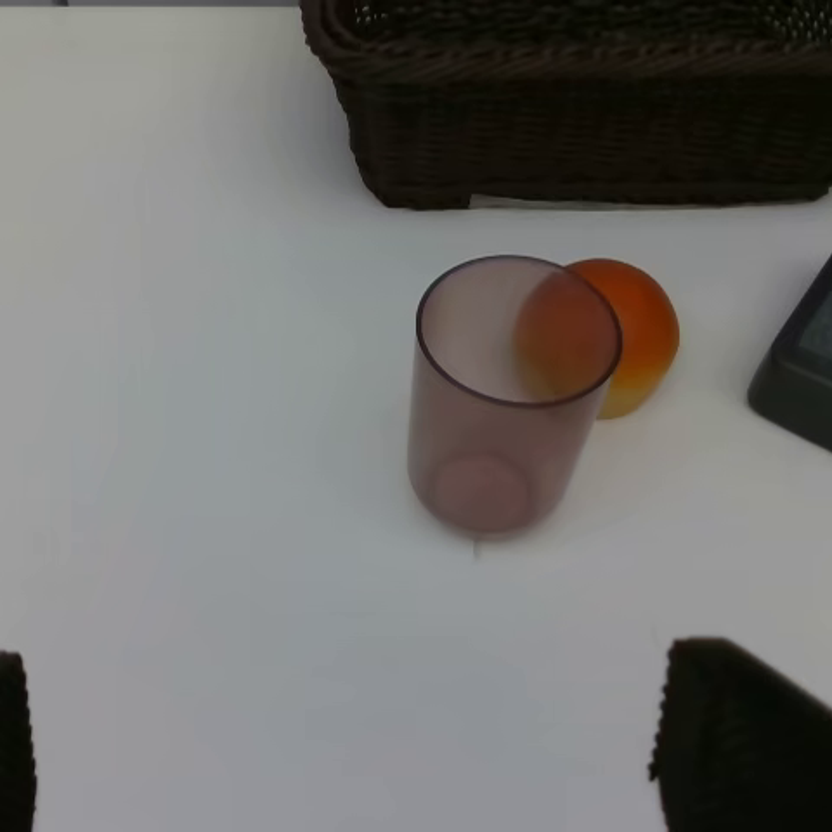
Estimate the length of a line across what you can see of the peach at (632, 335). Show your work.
Physical size ~ 6.1 cm
Edges: (618, 260), (645, 400)
Apparent size = sqrt((645 - 618)**2 + (400 - 260)**2) = 143 px
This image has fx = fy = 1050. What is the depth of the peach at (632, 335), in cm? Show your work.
Depth = focal length * physical size / apparent size = 1050 * 6.1 / 143 = 44.8 cm
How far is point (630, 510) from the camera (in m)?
0.435
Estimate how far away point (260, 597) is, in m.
0.414
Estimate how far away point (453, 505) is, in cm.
40.9
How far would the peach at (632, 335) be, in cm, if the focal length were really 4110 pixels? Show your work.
Depth = focal length * physical size / apparent size = 4110 * 6.1 / 143 = 175.3 cm
